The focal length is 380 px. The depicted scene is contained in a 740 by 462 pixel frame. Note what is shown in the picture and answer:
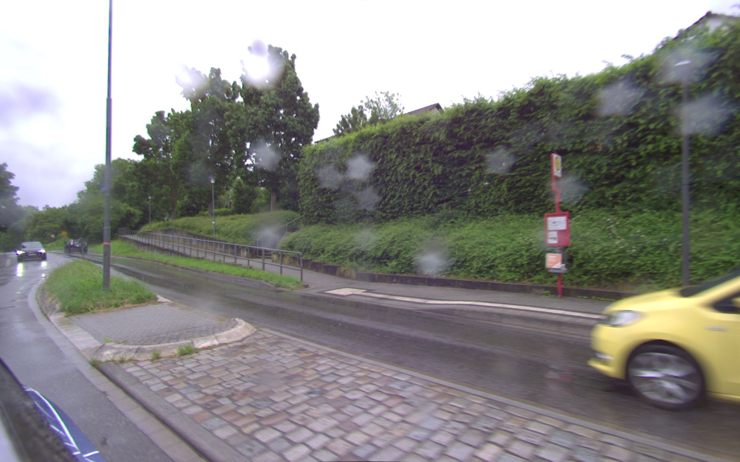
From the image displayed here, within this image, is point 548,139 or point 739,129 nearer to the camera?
point 739,129

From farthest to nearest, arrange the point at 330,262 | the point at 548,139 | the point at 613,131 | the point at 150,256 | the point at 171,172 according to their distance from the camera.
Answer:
the point at 171,172 → the point at 150,256 → the point at 330,262 → the point at 548,139 → the point at 613,131

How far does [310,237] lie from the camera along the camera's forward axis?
16700mm

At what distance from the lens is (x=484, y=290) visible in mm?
9925

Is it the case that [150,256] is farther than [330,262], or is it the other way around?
[150,256]

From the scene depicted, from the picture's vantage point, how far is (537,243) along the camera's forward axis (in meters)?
9.72

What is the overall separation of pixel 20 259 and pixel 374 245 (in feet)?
108

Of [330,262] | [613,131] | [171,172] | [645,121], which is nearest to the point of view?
[645,121]

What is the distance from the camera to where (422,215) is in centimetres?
1377

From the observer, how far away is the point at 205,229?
27.6 meters

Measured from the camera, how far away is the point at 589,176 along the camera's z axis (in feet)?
34.9

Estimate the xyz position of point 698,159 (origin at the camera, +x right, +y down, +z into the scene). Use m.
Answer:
(7.80, -1.58, 8.97)

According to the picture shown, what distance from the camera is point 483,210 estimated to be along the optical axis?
43.7 ft

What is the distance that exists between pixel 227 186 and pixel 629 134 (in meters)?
29.1

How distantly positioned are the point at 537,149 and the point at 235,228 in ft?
58.6

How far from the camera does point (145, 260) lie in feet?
90.5

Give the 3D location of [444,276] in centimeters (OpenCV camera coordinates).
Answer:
(232, 132, 1108)

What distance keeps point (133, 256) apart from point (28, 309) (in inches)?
1010

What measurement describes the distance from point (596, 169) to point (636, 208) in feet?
4.89

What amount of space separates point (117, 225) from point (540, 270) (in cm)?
5719

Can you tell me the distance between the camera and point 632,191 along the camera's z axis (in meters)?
9.78

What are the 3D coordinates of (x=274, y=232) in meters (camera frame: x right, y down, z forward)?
(-5.26, 0.17, 22.68)
